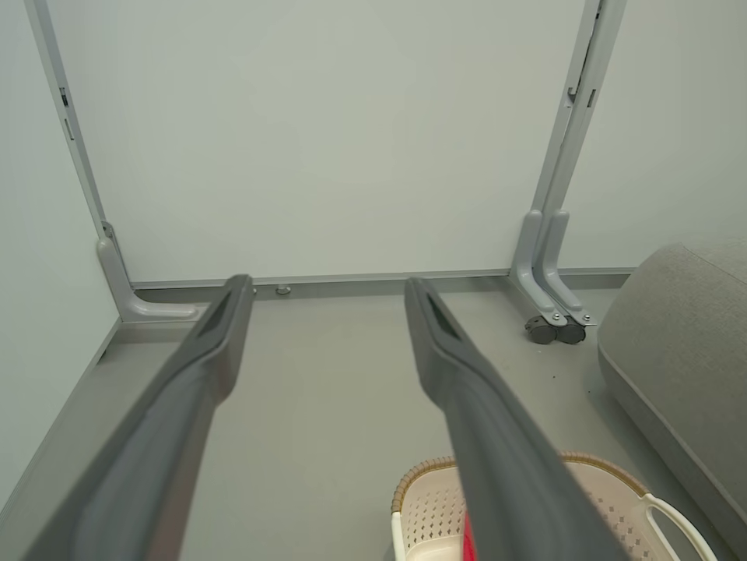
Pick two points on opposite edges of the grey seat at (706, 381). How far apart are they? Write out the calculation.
Physical size ≈ 35.7 cm
Edges: (706, 246), (706, 513)
Size in the image = 513 − 246 = 267 px
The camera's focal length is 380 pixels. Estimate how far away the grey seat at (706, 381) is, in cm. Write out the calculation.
Depth = focal length × physical size ÷ size in the image = 380 × 35.7 ÷ 267 = 50.8 cm
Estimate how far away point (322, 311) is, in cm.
92.5
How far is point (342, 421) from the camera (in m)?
0.666
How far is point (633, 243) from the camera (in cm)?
92.9
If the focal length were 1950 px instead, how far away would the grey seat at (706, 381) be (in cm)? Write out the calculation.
Depth = focal length × physical size ÷ size in the image = 1950 × 35.7 ÷ 267 = 260.7 cm
